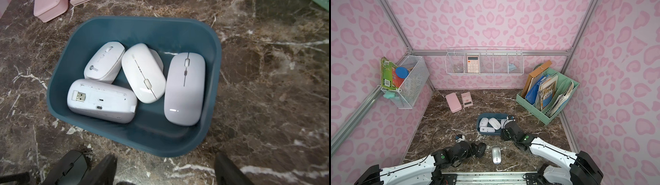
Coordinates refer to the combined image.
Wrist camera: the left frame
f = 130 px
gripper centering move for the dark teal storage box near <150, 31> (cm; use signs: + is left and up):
+2.3, +7.6
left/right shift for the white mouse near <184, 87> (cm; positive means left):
-2.9
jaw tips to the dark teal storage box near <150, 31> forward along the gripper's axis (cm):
16.1
